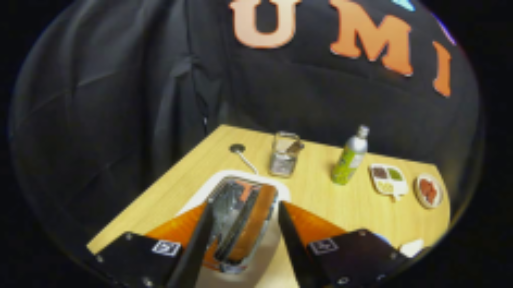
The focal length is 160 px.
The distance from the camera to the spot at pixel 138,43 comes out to 0.41 meters.
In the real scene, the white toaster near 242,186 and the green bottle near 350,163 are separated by 0.31 meters, point to point.
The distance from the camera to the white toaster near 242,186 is 0.22 meters.
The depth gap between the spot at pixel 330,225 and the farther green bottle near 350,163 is 0.29 meters.
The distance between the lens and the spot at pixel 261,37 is 0.57 meters.
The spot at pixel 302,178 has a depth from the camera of 0.46 meters.
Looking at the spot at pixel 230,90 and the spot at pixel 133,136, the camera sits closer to the spot at pixel 133,136.
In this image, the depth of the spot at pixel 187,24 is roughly 0.57 meters.
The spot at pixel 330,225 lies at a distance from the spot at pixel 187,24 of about 0.98 meters.
